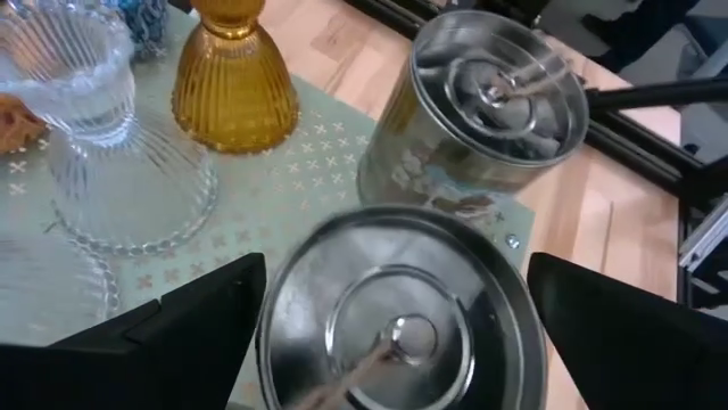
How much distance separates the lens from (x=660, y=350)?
0.213ft

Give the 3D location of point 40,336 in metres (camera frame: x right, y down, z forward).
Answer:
(-0.123, 0.048, 0.137)

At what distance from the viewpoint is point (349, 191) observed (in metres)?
0.23

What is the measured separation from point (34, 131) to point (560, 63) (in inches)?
9.54

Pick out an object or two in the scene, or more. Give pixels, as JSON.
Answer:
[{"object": "tin", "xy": [397, 325]}]

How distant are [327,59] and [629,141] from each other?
0.44 meters

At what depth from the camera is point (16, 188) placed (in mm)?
168

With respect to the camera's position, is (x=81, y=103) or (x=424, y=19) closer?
(x=81, y=103)

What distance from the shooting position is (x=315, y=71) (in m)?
0.45

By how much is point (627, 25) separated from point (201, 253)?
2.35m

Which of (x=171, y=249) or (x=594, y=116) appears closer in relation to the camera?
(x=171, y=249)

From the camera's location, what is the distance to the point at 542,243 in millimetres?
430

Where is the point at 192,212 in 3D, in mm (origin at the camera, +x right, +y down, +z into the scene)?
(-91, 2, 191)

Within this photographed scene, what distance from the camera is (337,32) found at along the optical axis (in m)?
0.48

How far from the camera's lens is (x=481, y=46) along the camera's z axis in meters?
0.16

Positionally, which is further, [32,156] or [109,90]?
[32,156]

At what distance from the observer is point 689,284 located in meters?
0.46

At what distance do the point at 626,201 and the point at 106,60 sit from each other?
58.0cm
